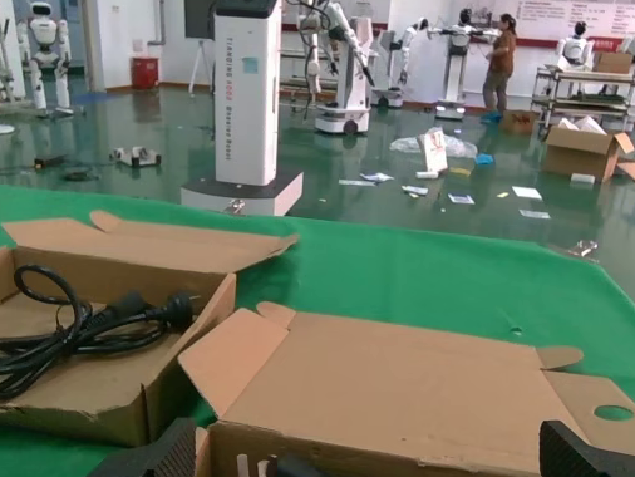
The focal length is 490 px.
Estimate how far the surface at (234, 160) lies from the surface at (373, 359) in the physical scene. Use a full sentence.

The Euclidean distance from the surface at (373, 359) to the surface at (234, 160) measures 7.6ft.

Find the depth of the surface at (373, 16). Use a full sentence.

The camera's distance to the surface at (373, 16) comes out to 20.8ft.

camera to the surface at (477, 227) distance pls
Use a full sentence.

The camera sees the surface at (477, 227) at a depth of 9.9ft.

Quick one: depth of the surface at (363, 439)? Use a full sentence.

Looking through the camera, the surface at (363, 439) is about 1.0ft away.

